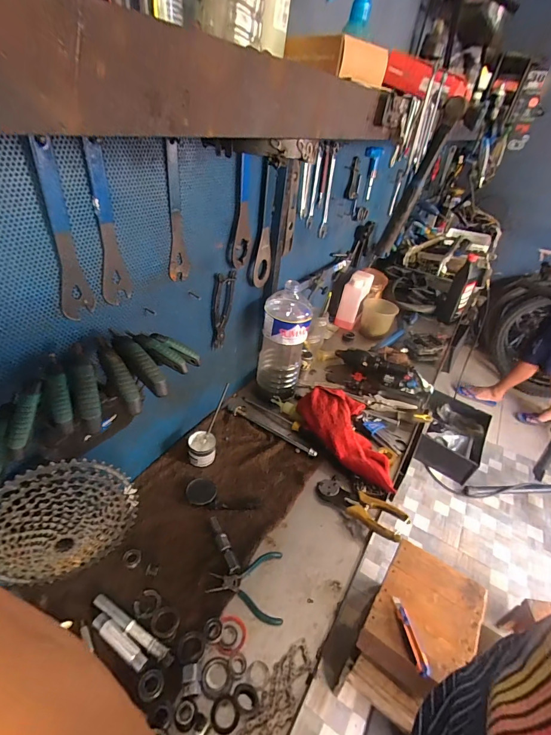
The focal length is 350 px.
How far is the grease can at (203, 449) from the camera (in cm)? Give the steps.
Opposite edges: (201, 430), (201, 468)
Physical size ≈ 7.5 cm
Apparent size = 468 - 430 = 38 px
Distance from the camera = focal length × physical size / apparent size = 350 × 7.5 / 38 = 69.1 cm
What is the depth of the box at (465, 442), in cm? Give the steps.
Opposite edges: (464, 402), (443, 475)
Physical size ≈ 29.7 cm
Apparent size = √((464 - 443)² + (475 - 402)²) = 76 px
Distance from the camera = focal length × physical size / apparent size = 350 × 29.7 / 76 = 136.8 cm
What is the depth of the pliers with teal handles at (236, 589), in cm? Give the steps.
Opposite edges: (212, 575), (282, 624)
Physical size ≈ 13.0 cm
Apparent size = √((282 - 212)² + (624 - 575)²) = 85 px
Distance from the camera = focal length × physical size / apparent size = 350 × 13.0 / 85 = 53.5 cm
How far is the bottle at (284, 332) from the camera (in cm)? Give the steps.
Opposite edges: (293, 280), (278, 397)
Physical size ≈ 27.5 cm
Apparent size = √((293 - 278)² + (397 - 280)²) = 118 px
Distance from the camera = focal length × physical size / apparent size = 350 × 27.5 / 118 = 81.6 cm
